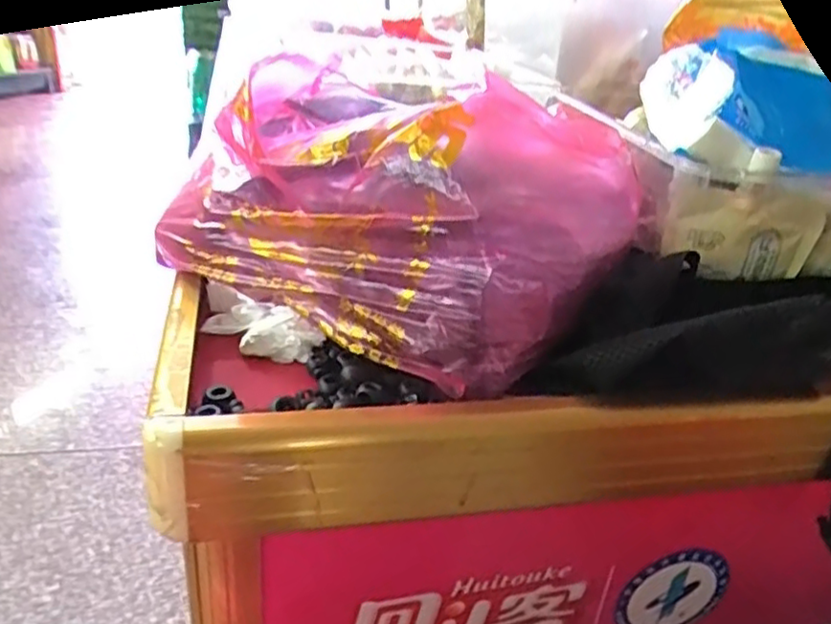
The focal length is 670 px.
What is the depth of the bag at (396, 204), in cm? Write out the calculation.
Edges: (216, 116), (589, 287)
True span ≈ 26.8 cm
Span in the image = sqrt((589 - 216)^2 + (287 - 116)^2) = 410 px
Distance from the camera = focal length * true span / span in the image = 670 * 26.8 / 410 = 43.8 cm
